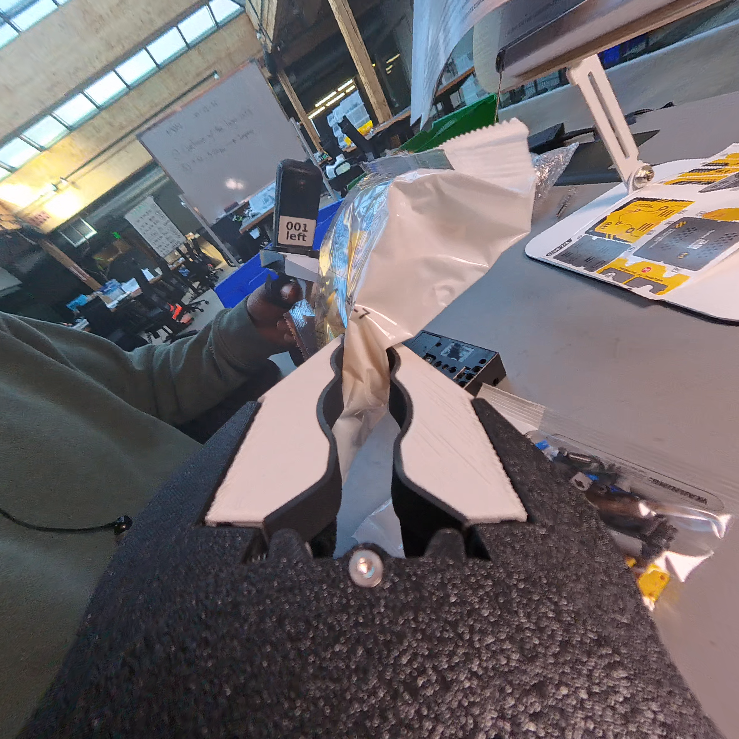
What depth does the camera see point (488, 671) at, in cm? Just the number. 4.1
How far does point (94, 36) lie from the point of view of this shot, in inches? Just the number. 137.6
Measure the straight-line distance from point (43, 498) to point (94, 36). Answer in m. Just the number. 5.817
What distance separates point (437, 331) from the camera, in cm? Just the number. 31.9
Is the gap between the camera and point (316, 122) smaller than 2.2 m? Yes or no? No
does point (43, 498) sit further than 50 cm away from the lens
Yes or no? No
